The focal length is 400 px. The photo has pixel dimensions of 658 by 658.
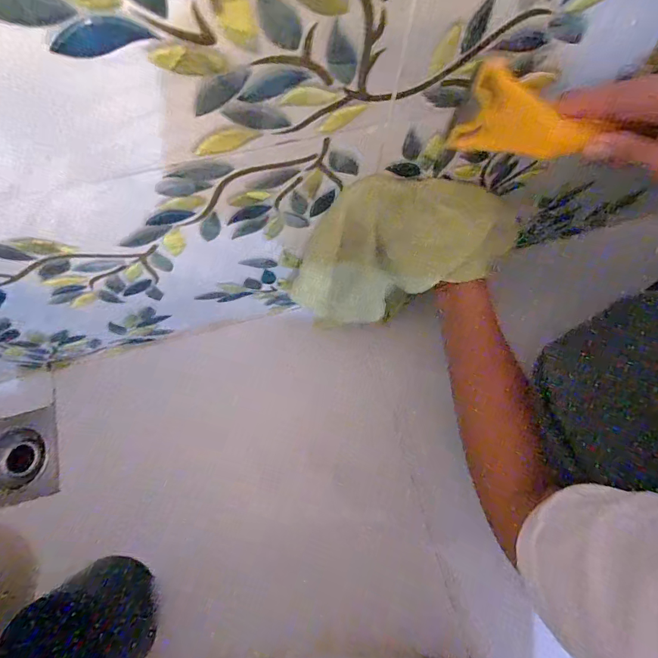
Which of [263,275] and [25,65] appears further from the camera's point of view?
[263,275]

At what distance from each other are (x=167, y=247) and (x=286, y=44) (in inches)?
7.55

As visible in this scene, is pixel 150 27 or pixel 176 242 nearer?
pixel 150 27

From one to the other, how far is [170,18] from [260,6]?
0.130ft

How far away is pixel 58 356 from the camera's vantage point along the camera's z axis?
18.81 inches

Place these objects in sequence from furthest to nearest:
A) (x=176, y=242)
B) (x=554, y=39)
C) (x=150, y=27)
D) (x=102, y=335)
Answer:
(x=102, y=335) → (x=176, y=242) → (x=554, y=39) → (x=150, y=27)

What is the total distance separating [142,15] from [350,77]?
10.8cm

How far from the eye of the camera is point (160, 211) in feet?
0.94

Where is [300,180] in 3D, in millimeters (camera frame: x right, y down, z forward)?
(-22, -112, 296)

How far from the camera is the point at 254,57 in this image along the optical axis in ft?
0.64

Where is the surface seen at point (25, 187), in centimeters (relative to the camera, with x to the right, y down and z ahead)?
(-17.9, -8.5, 23.4)

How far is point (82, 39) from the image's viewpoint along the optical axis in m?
0.17

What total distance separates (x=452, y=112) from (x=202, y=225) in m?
0.20

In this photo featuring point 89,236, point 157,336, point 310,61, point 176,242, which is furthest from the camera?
point 157,336

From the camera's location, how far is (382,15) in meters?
0.19

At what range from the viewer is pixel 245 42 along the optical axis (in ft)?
0.61

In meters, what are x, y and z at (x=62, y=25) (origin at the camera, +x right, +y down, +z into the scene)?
(-0.110, -0.126, 0.159)

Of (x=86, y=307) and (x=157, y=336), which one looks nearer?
(x=86, y=307)

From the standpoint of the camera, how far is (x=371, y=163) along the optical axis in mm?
299

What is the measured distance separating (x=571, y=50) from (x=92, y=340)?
0.51 metres

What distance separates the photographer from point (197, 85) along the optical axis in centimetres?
20.0

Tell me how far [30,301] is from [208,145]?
239 mm

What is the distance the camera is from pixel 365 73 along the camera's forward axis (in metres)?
0.22
